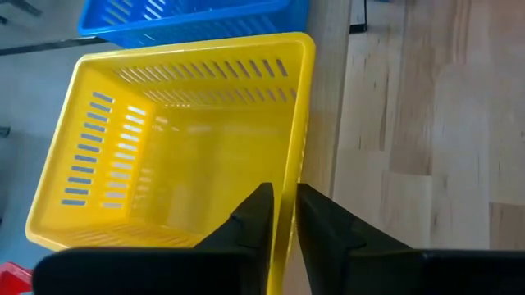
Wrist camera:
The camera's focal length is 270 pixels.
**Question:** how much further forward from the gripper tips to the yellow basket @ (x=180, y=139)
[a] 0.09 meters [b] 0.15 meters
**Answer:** a

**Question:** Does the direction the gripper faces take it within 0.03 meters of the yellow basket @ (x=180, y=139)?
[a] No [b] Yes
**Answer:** a

